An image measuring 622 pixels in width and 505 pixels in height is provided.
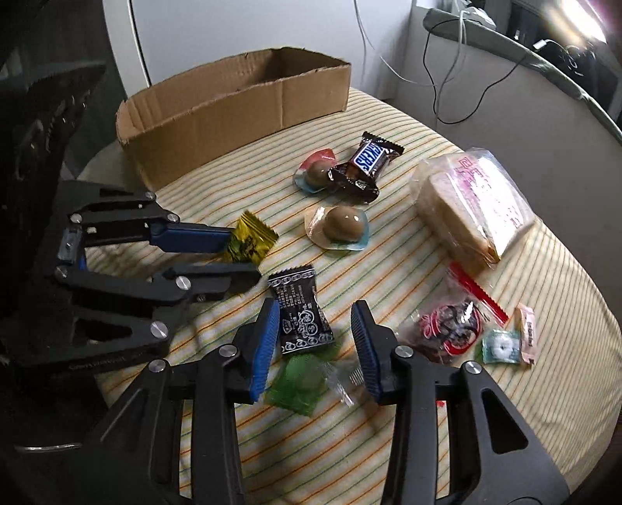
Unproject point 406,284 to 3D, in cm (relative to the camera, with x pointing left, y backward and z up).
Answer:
(-6.1, -14.5, -2.5)

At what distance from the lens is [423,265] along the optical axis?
152 mm

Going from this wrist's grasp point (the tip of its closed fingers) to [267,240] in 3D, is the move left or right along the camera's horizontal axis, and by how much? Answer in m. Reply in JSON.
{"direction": "left", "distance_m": 0.027}

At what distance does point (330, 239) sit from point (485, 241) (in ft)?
0.344

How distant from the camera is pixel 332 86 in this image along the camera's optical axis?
8.74 inches

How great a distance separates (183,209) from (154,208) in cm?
5.1

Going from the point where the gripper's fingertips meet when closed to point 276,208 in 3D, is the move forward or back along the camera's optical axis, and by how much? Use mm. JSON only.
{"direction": "forward", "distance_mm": 47}

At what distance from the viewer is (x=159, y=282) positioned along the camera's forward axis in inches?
3.52

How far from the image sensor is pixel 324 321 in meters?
0.121

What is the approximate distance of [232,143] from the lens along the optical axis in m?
0.206

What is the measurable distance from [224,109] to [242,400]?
0.665ft

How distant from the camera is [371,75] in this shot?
487mm

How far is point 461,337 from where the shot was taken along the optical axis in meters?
0.095

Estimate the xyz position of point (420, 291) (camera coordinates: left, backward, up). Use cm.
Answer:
(-7.0, -14.2, -2.9)

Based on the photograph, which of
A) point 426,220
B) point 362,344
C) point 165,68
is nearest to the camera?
point 362,344

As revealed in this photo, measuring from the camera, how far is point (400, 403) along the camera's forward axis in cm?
6.1

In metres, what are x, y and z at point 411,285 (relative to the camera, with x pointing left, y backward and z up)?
(-0.064, -0.144, -0.026)

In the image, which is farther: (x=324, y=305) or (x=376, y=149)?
(x=376, y=149)

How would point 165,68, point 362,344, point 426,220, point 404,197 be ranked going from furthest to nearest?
point 165,68 > point 404,197 > point 426,220 > point 362,344

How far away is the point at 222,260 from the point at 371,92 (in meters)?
0.614

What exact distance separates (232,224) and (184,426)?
0.451ft

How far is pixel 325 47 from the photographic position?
367 millimetres

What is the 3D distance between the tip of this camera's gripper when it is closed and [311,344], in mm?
20

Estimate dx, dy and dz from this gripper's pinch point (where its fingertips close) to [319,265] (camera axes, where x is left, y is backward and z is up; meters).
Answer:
(-0.003, -0.022, 0.024)

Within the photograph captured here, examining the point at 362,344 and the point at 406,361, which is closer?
the point at 406,361

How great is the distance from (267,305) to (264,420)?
64 millimetres

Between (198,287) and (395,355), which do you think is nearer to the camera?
(395,355)
